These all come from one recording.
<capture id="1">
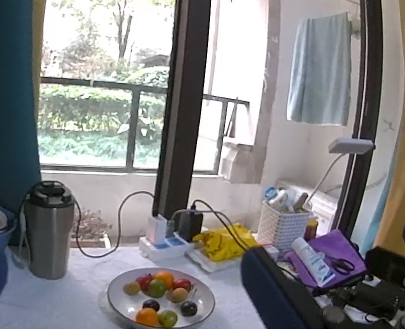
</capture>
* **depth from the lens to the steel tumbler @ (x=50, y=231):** 0.4 m
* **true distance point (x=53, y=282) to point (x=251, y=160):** 2.2 m
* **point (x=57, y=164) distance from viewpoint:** 1.9 m
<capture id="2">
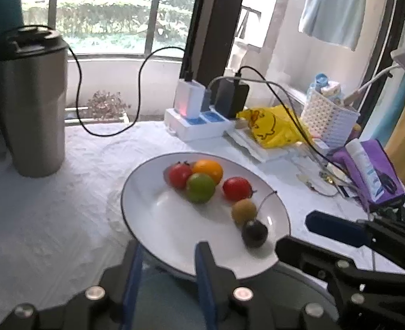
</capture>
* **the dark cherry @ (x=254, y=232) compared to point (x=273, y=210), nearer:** the dark cherry @ (x=254, y=232)
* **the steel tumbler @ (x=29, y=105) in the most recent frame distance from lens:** 0.2 m
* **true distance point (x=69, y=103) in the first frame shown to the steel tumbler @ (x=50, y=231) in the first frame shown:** 1.6 m
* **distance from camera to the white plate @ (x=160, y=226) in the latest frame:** 0.2 m
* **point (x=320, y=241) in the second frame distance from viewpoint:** 0.3 m
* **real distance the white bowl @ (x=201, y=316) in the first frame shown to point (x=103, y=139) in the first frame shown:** 1.8 m
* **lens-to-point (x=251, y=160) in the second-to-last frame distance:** 2.5 m
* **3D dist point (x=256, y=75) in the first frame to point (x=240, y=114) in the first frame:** 0.4 m
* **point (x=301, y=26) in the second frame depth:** 1.4 m
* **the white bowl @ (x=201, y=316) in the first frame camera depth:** 0.4 m
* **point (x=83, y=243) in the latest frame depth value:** 0.2 m
